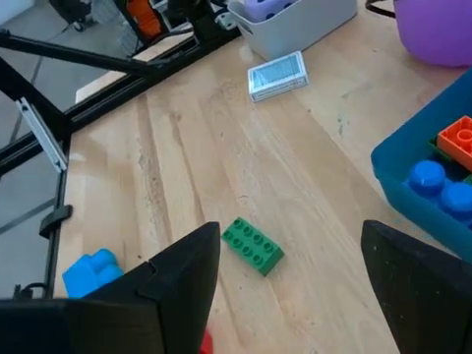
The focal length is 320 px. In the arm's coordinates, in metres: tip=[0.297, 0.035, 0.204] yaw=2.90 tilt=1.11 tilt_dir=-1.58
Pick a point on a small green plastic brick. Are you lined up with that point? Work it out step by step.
Small green plastic brick: at (253, 245)
Going straight down, the gripper lands at: (376, 351)
Error right in the picture ≈ -0.097 m
Error up in the picture ≈ 0.102 m
Picture right, in the arm's axes = (cos(yaw), sin(yaw)) = (cos(2.90), sin(2.90)) = (-0.971, 0.239)
Picture up, in the arm's axes = (-sin(yaw), cos(yaw)) = (-0.239, -0.971)
Move = error right · picture right + error up · picture up = -0.097 · (-0.971, 0.239) + 0.102 · (-0.239, -0.971) = (0.070, -0.122) m
New position = tip + move = (0.297, 0.035) + (0.070, -0.122) = (0.367, -0.087) m
Length of the move = √(0.070² + (-0.122)²) = 0.141 m
Lined up (within 0.02 m)? 0.141 ≥ 0.02, so no
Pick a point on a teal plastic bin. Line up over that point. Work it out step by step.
Teal plastic bin: at (415, 201)
Going straight down, the gripper lands at: (376, 351)
Error right in the picture ≈ 0.059 m
Error up in the picture ≈ 0.095 m
Picture right, in the arm's axes = (cos(yaw), sin(yaw)) = (cos(2.90), sin(2.90)) = (-0.971, 0.239)
Picture up, in the arm's axes = (-sin(yaw), cos(yaw)) = (-0.239, -0.971)
Move = error right · picture right + error up · picture up = 0.059 · (-0.971, 0.239) + 0.095 · (-0.239, -0.971) = (-0.080, -0.078) m
New position = tip + move = (0.297, 0.035) + (-0.080, -0.078) = (0.217, -0.043) m
Length of the move = √((-0.080)² + (-0.078)²) = 0.112 m
Lined up before moving (within 0.02 m)? 0.112 ≥ 0.02, so no
